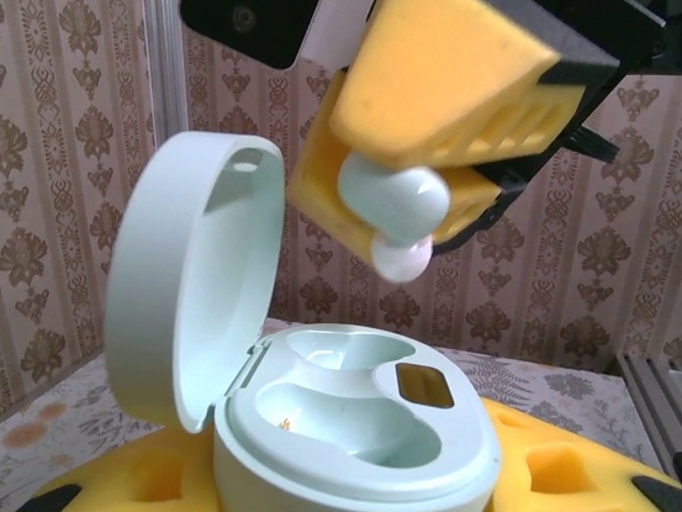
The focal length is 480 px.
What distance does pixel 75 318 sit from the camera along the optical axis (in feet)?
2.211

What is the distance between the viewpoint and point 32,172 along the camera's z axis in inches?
22.87

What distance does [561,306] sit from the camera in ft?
2.320

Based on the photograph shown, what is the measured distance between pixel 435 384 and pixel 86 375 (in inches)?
25.59

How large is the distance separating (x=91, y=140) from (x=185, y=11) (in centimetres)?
58.9

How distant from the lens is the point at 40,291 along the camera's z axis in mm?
613

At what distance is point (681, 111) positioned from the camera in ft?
1.930

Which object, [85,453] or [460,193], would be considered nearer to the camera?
[460,193]

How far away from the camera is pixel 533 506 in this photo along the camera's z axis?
0.231ft

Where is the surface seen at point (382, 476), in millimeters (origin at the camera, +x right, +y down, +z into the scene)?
(6, 30, 66)

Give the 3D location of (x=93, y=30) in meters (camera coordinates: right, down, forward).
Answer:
(-0.331, -0.302, 0.635)

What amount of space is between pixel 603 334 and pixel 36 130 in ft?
2.665

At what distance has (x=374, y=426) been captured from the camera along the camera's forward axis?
0.273ft

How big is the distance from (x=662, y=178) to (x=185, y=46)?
2.349 feet

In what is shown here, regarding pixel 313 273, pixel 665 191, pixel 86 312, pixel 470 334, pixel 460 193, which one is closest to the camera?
pixel 460 193

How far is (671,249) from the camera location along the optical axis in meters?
0.640

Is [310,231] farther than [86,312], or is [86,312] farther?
[310,231]

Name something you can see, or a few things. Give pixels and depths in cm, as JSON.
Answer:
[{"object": "whitish earbud", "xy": [396, 214], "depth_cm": 8.6}, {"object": "pale teal charging case", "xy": [359, 431], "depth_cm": 8.3}]
